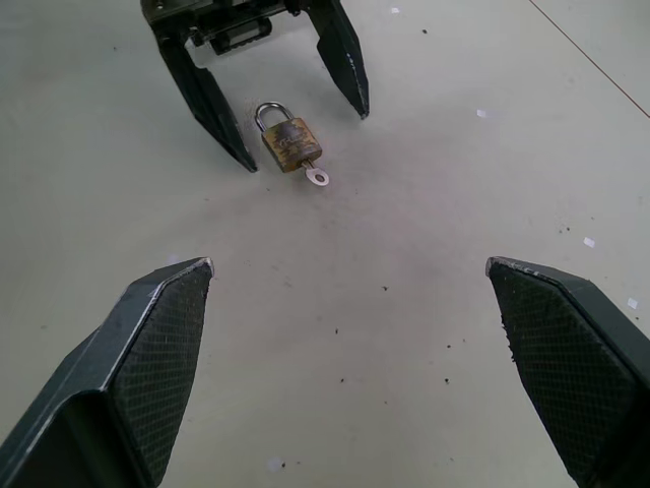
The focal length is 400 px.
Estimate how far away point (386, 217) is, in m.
0.212
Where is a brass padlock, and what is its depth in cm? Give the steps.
Pixel: (295, 147)
Edge pixels: (274, 156), (311, 133)
Apparent span = √((311 - 274)² + (156 - 133)²) = 44 px
Real span ≈ 2.4 cm
Depth = focal length · real span / apparent span = 400 · 2.4 / 44 = 21.8 cm
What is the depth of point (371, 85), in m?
0.248
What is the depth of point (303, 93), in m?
0.242
